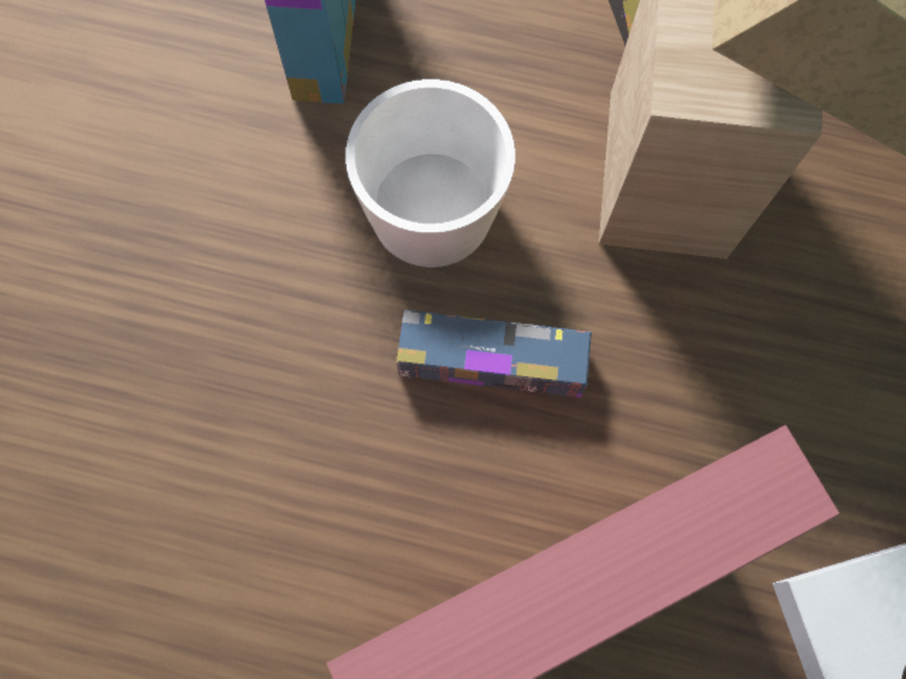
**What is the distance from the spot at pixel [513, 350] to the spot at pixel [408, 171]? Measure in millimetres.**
Approx. 94mm

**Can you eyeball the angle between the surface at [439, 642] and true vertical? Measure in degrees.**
Approx. 90 degrees

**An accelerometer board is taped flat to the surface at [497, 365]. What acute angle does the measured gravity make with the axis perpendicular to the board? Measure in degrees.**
Approx. 2 degrees

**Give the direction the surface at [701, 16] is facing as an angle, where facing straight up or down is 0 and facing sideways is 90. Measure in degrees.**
Approx. 0 degrees

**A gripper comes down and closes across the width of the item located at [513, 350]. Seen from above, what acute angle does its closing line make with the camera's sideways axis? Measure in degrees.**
Approx. 85 degrees

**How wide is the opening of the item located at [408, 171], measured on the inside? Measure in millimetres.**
Approx. 58mm

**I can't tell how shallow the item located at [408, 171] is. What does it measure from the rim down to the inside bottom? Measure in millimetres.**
Approx. 46mm

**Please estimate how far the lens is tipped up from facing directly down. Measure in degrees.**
Approx. 17 degrees

